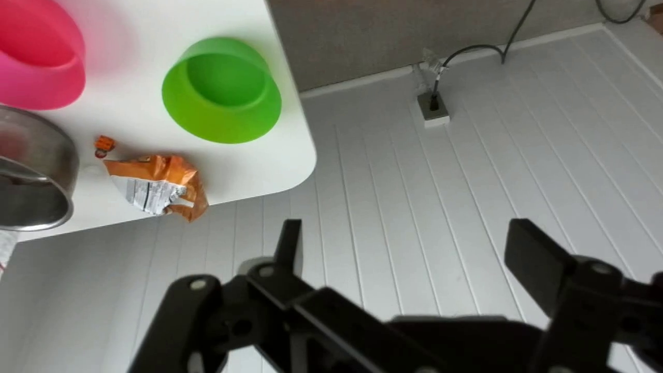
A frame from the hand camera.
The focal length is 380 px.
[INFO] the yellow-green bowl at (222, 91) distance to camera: 43 cm
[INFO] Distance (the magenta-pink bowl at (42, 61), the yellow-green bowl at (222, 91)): 17 cm
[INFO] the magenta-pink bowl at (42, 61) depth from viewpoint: 38 cm
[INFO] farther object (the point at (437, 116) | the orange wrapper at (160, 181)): the point at (437, 116)
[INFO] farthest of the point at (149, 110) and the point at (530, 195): the point at (530, 195)
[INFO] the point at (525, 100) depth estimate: 117 cm
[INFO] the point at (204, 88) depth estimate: 43 cm
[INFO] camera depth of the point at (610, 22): 128 cm
